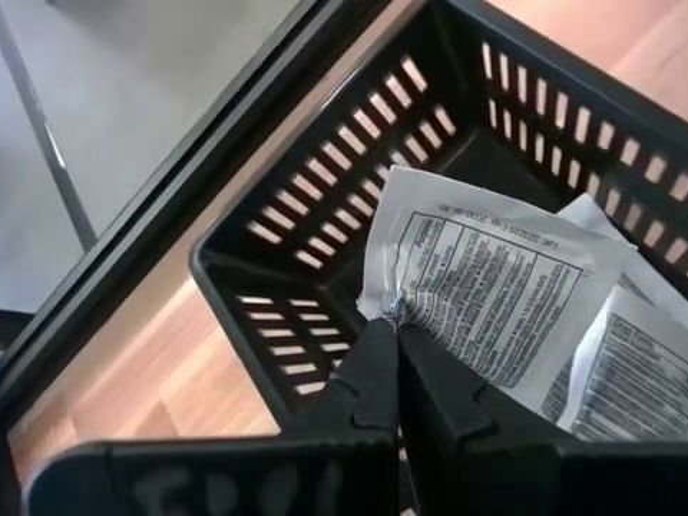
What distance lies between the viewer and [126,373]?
0.732 ft

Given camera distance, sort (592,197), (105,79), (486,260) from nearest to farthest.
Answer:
(486,260) < (592,197) < (105,79)

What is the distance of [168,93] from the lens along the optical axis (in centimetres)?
167.1

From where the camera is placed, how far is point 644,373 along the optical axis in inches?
4.38

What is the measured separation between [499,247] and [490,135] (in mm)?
72

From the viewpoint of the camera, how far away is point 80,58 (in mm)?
2013

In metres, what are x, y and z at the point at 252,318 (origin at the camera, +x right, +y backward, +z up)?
(-0.027, -0.138, -0.018)

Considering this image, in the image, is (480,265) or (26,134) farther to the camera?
(26,134)

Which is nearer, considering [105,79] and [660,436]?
[660,436]

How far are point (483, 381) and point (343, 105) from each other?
9.3 centimetres

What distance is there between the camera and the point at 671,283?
12.6 centimetres

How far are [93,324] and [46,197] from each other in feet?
6.48

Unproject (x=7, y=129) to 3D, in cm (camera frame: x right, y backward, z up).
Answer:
(-154.1, -216.3, 58.9)

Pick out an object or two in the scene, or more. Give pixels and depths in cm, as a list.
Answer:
- black slatted bin (324, 273): 17.5 cm
- white printed packet (498, 280): 10.2 cm

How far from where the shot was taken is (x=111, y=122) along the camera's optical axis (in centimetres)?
179.6

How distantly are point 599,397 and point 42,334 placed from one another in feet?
0.80

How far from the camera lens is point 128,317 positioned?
0.23m

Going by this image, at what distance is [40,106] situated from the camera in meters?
2.08
